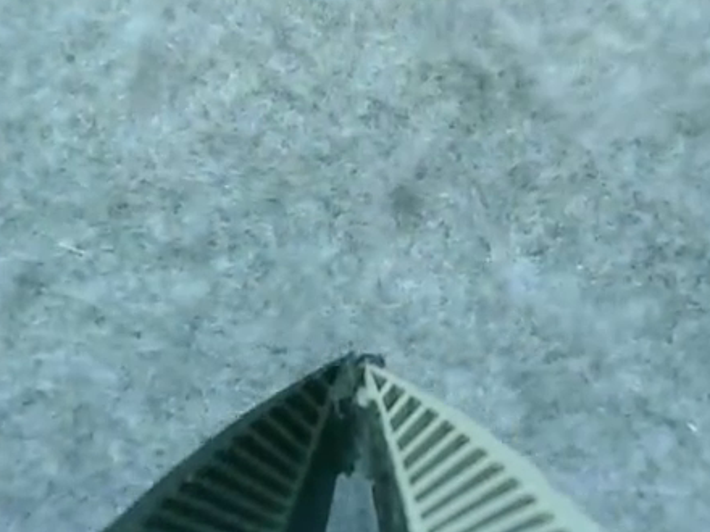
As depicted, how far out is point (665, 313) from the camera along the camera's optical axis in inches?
5.09

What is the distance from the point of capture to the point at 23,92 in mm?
154

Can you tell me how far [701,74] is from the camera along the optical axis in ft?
0.43

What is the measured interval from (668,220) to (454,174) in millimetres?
40

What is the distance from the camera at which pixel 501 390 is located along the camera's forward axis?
13.2 cm

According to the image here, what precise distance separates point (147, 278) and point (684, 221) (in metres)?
0.10

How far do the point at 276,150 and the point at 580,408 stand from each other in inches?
2.96

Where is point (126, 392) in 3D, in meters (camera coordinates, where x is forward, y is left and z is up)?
(0.144, 0.044, -0.025)

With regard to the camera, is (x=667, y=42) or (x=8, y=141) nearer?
(x=667, y=42)

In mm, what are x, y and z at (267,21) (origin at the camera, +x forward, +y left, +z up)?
(146, 17, 49)

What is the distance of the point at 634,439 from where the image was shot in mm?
128

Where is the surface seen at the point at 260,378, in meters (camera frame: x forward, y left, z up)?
(0.140, 0.018, -0.021)

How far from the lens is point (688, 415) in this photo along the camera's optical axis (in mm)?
127

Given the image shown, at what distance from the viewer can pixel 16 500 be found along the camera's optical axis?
0.14 metres

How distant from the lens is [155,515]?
3.62 inches

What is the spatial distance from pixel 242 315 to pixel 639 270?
0.07 m

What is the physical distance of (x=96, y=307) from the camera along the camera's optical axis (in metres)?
0.15

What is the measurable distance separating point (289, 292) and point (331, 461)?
3.7 centimetres
